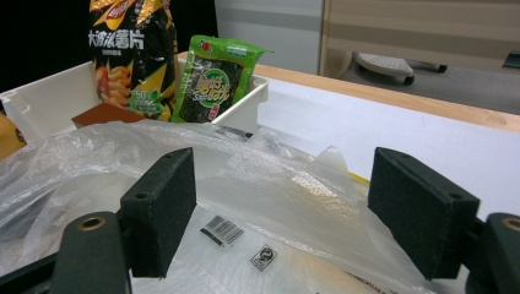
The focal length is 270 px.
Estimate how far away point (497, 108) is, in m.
1.450
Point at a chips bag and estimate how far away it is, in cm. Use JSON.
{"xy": [128, 55], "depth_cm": 35.0}
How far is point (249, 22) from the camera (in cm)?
159.3
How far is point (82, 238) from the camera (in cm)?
5.7
